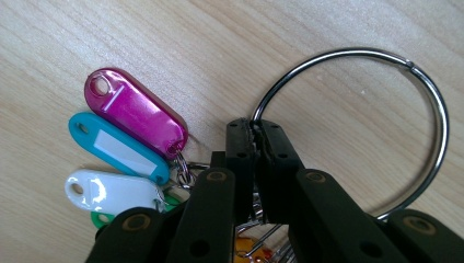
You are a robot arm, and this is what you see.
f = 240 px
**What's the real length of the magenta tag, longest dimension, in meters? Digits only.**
0.047

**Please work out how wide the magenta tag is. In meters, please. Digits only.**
0.020

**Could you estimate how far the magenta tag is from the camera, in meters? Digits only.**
0.096

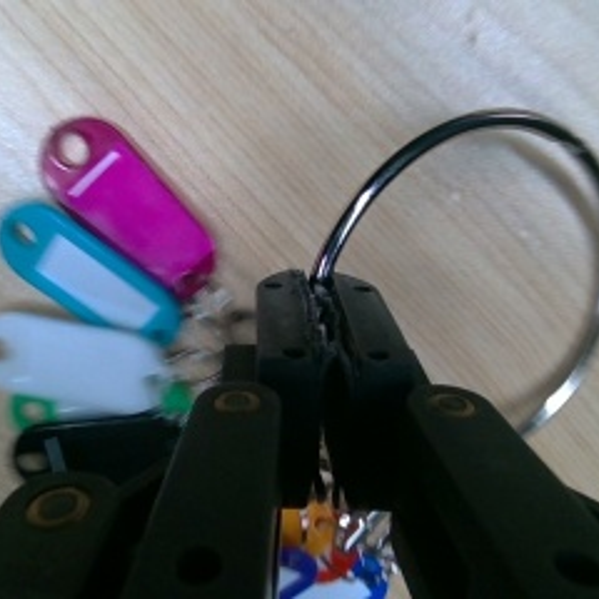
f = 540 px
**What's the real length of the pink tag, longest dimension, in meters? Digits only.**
0.048

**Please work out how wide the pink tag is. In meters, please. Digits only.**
0.019

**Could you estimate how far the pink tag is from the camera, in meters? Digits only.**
0.121

